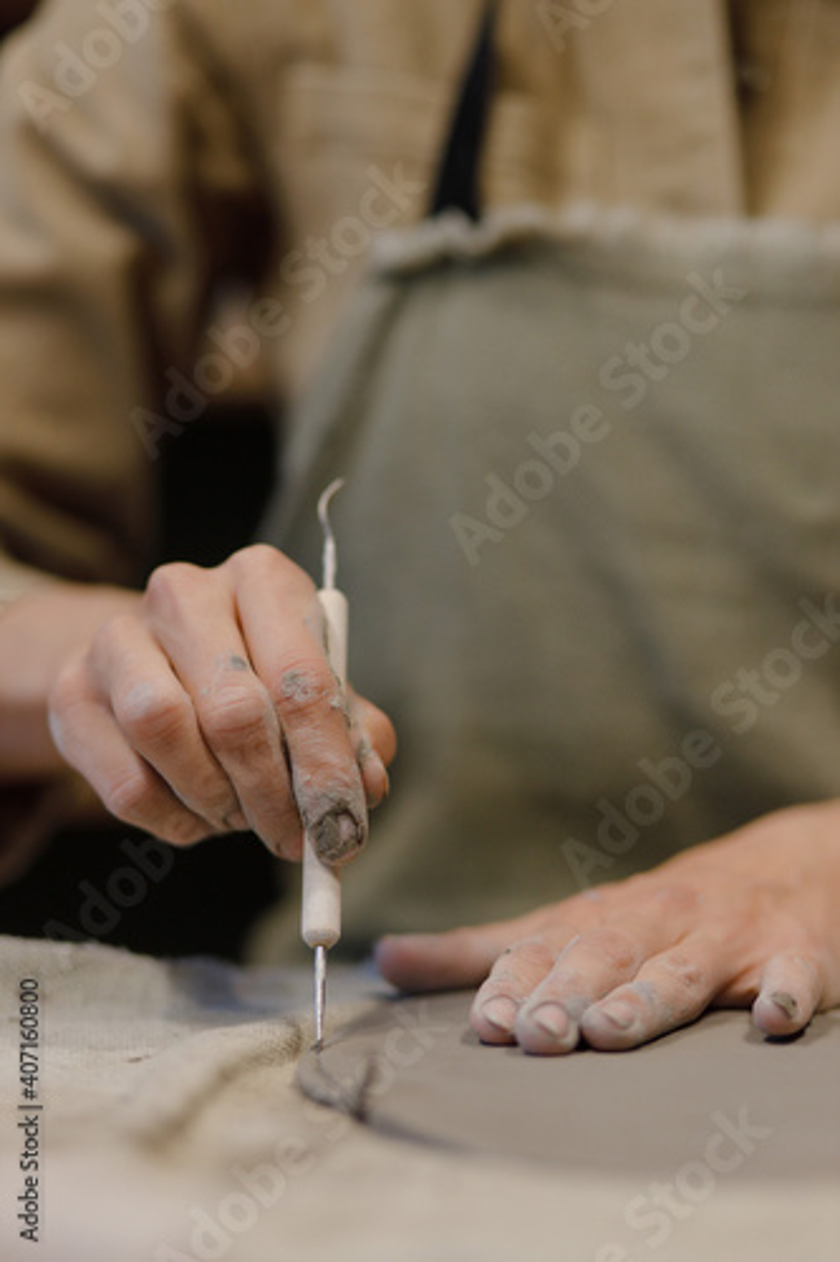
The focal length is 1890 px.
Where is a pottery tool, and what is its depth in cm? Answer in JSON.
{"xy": [311, 864], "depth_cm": 51.9}
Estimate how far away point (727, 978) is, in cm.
54.0
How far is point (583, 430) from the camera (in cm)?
68.2
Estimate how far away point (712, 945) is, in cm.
54.2
